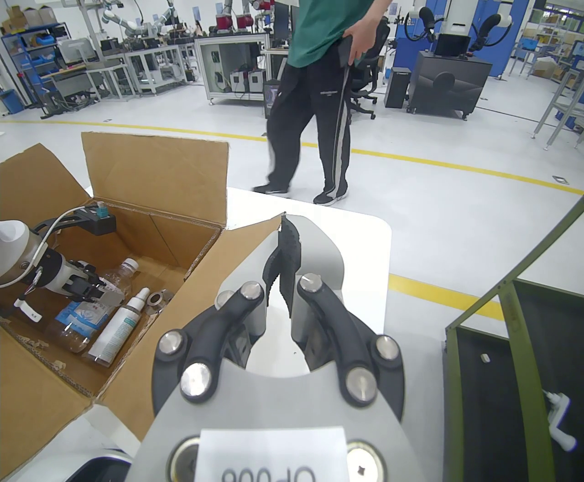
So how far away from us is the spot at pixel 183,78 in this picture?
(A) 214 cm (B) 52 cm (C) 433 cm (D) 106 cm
(C)
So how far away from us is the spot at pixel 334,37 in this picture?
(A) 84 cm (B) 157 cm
(A)
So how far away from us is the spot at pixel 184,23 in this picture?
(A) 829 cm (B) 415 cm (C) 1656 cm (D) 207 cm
(B)
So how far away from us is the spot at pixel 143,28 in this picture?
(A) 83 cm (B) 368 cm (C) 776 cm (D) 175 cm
(B)
